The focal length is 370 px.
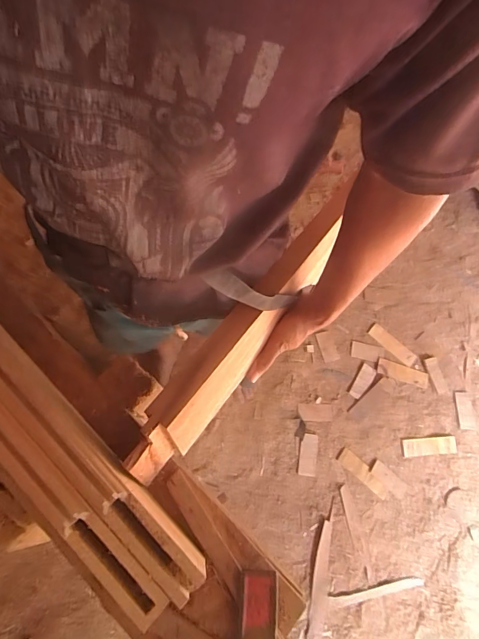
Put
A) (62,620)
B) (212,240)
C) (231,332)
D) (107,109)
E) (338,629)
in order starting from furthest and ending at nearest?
(338,629), (62,620), (231,332), (212,240), (107,109)

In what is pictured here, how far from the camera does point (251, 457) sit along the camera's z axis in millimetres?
1138

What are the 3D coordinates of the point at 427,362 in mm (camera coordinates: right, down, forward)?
(663, 150, 1320)

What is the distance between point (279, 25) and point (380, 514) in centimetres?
126.9

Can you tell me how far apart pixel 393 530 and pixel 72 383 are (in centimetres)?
106.6

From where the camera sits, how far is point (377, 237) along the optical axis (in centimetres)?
39.0

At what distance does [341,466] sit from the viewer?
1159mm

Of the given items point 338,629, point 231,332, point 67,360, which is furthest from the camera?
point 338,629

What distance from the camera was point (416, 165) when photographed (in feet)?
0.879

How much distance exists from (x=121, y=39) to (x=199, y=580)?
425 mm

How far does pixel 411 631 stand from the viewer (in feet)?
3.294

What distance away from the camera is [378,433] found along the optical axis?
121.8cm

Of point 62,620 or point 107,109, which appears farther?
point 62,620

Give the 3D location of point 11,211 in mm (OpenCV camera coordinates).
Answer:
(-797, -377, 1307)

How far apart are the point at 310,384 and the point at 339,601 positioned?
1.956 ft

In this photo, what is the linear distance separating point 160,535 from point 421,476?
3.564 feet

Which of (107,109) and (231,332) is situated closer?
(107,109)

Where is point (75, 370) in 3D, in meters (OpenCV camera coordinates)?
(-0.219, 0.069, 0.499)

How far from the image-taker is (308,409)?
48.20 inches

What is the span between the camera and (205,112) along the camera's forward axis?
0.191m

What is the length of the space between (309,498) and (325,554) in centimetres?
14.6

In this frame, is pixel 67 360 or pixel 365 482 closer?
pixel 67 360

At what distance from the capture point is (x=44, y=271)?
127.1 centimetres
